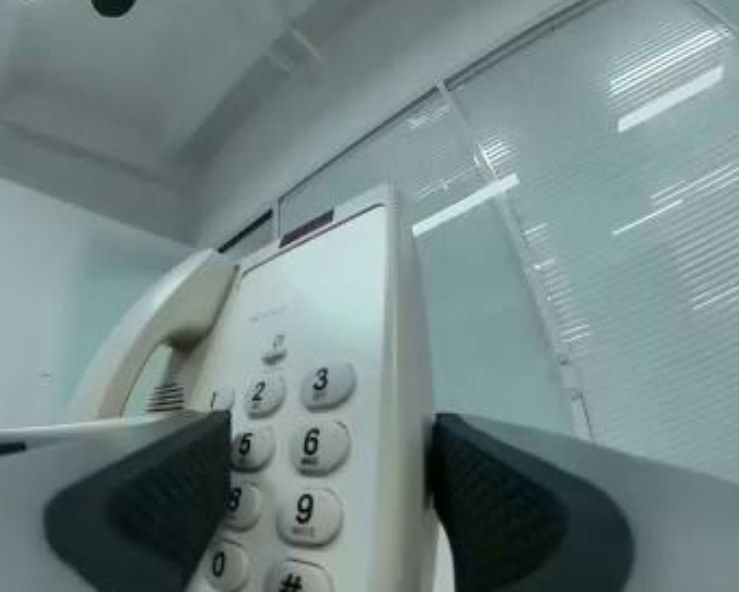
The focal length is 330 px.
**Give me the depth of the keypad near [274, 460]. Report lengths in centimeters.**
9.6 centimeters

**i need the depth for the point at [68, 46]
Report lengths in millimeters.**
1261 millimeters

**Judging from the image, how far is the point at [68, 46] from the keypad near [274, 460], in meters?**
2.821 meters

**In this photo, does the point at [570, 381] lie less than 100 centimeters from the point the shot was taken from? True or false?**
true

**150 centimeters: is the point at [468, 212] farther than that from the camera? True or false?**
false

